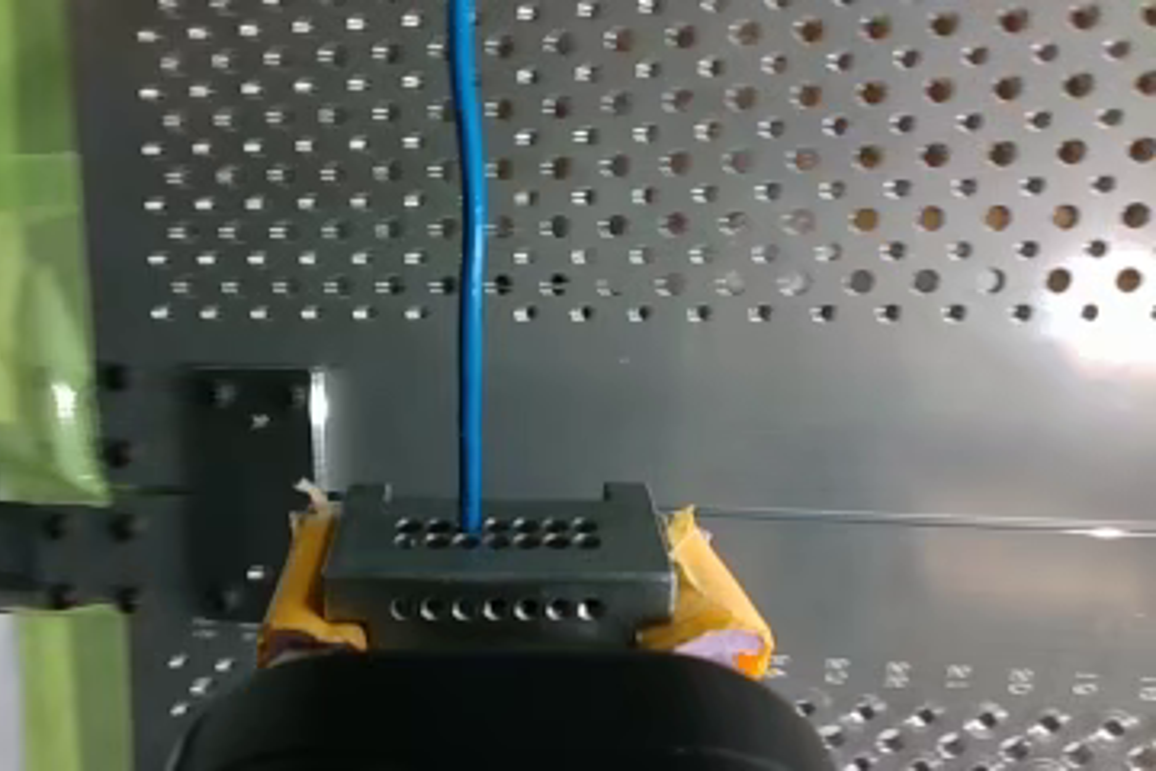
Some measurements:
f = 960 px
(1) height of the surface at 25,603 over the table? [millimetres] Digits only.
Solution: 0
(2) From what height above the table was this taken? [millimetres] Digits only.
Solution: 340
